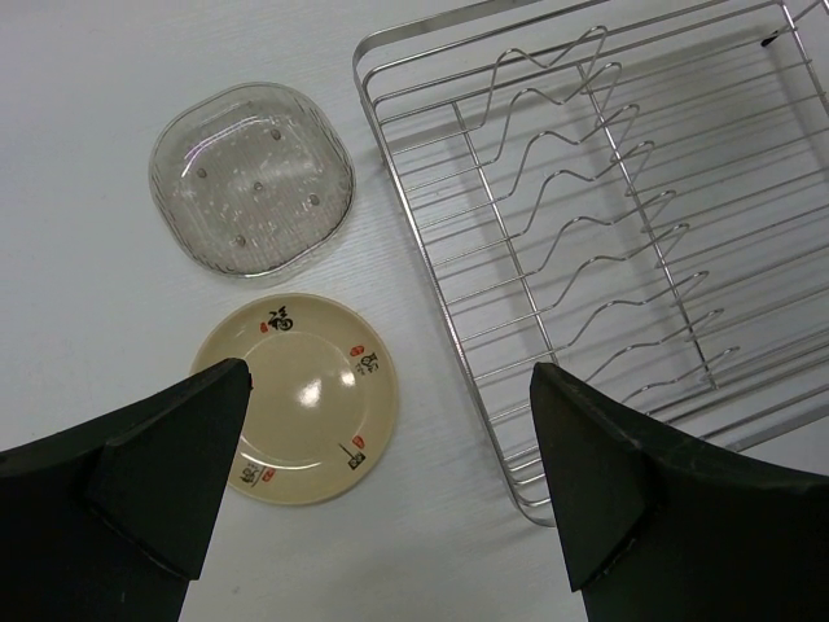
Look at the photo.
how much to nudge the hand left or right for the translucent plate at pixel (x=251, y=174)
Left 11.6 cm.
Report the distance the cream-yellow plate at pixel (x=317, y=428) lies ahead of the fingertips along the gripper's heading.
9.2 cm.
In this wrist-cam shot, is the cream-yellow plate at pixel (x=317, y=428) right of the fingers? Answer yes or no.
No.
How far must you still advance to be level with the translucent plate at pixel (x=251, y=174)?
25.6 cm.
